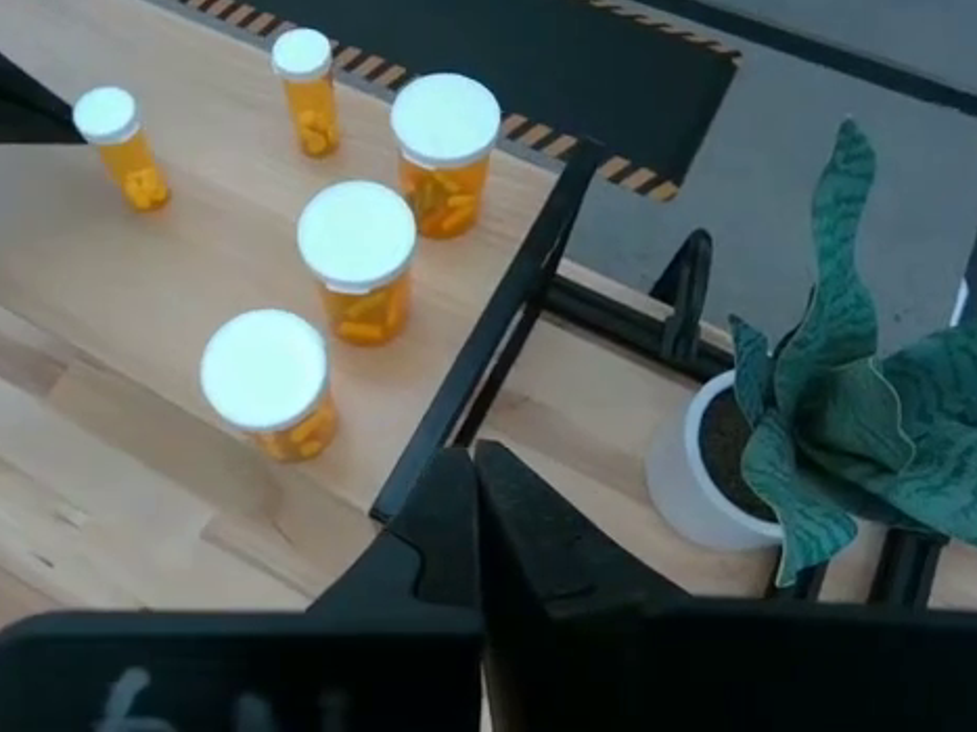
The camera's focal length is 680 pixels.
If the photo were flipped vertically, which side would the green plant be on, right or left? right
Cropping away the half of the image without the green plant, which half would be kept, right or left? right
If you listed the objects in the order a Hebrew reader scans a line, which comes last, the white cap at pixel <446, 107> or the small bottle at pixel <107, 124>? the small bottle
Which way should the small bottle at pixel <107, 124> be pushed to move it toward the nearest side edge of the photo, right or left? left
